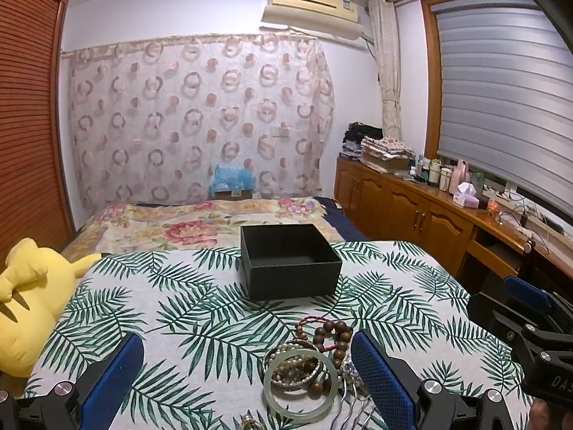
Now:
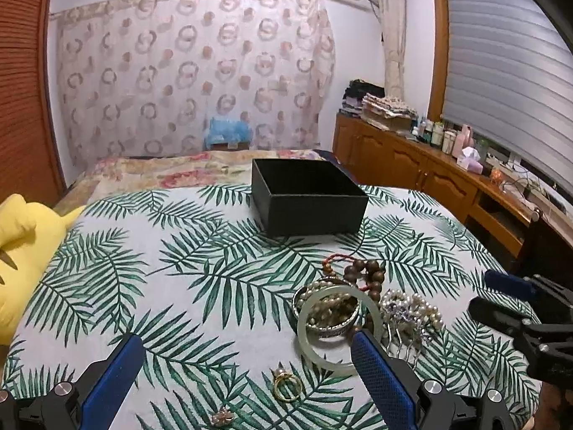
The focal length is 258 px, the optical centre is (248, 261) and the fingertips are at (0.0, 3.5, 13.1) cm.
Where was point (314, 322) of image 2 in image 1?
[280, 378]
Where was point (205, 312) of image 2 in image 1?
[191, 366]
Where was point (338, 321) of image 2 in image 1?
[302, 377]
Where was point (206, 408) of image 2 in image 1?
out of view
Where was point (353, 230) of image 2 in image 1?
[330, 291]
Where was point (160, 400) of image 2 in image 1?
out of view
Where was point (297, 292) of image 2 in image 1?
[268, 352]
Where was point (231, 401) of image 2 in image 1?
out of view
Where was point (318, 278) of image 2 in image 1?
[289, 340]
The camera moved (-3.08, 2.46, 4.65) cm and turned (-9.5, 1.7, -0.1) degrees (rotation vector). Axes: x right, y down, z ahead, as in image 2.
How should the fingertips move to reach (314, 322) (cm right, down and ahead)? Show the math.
Match in image 1: (280, 378)
Lens distortion: small
Without the rotation = (280, 378) rotated by (9.5, -1.7, 0.1) degrees = (270, 329)
Parallax in x = 270 - 314 = -44 px
Pixels from centre = 270 - 248 = 22 px
Depth = (focal length * move right - pixels from centre * move ahead) / parallax = (258 * (-3.08) - 22 * 4.65) / (-44) = (-794.64 - 102.3) / (-44) = -896.94 / (-44) = 20.4 cm
Right of the camera ~ 5.5 cm
Down from the camera ~ 5.0 cm
Offset = (right, down, depth) - fingertips = (5.5, 5.0, 20.4) - (0.0, 3.5, 13.1) = (5.5, 1.5, 7.3) cm
If I closed now, would that point be between the fingertips? no
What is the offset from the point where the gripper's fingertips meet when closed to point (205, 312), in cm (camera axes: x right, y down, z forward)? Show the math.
Match in image 1: (191, 366)
Lens distortion: too large to triangulate
Estimated depth ~ 22.2 cm
Right of the camera = (x - centre x) * depth / focal length = (205 - 248) * 22.2 / 258 = -3.7 cm
Down from the camera = (y - centre y) * depth / focal length = (312 - 261) * 22.2 / 258 = 4.4 cm
Offset = (right, down, depth) - fingertips = (-3.7, 4.4, 22.2) - (0.0, 3.5, 13.1) = (-3.7, 0.9, 9.1) cm
If I closed now, would that point be between the fingertips? no
